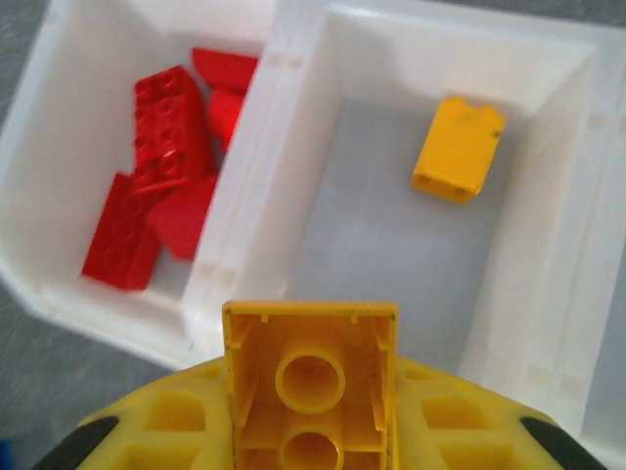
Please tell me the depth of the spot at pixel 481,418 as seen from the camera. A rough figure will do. 6 centimeters
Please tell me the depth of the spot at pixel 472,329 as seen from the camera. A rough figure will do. 19 centimeters
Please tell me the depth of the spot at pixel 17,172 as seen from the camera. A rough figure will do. 17 centimeters
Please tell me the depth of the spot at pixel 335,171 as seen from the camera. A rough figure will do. 22 centimeters
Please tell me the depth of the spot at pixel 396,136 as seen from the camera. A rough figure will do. 22 centimeters
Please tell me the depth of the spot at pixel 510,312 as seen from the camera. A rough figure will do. 15 centimeters
